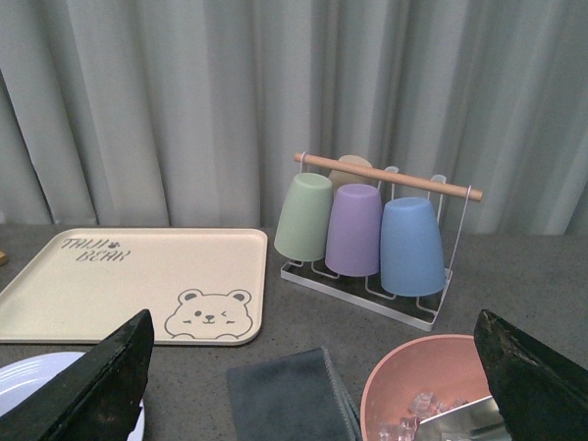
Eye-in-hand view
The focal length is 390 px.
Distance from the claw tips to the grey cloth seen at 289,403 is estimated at 0.341 m.
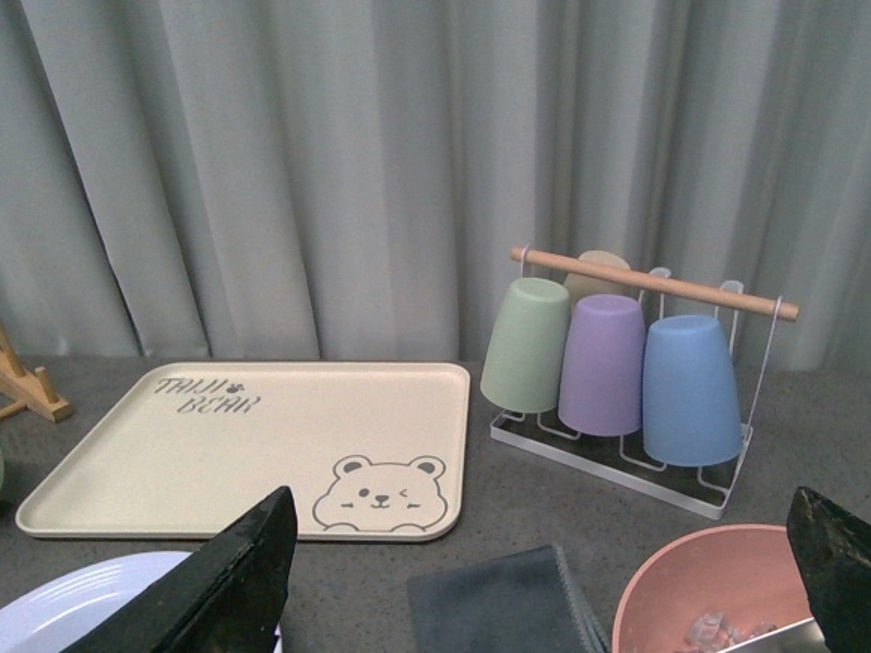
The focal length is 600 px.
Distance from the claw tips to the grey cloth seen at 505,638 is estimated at 0.338 m.
